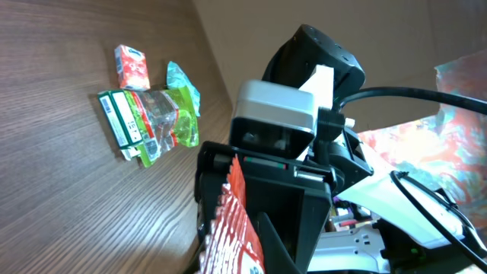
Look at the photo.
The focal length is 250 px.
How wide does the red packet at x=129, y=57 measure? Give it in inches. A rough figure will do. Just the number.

2

